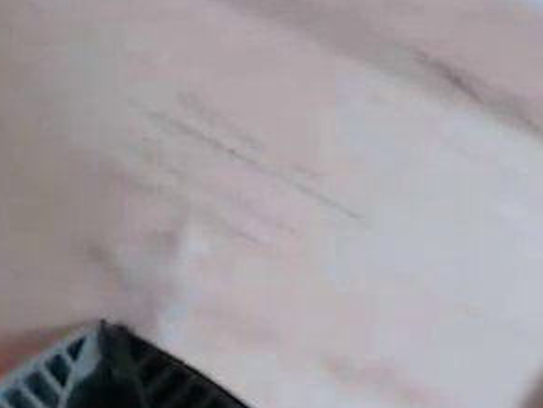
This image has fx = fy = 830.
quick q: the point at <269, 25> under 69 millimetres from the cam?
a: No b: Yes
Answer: a
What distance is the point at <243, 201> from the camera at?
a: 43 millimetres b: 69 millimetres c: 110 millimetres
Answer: c
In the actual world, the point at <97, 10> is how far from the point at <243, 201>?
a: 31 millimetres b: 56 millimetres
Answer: a
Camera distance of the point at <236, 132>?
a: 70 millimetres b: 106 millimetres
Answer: b
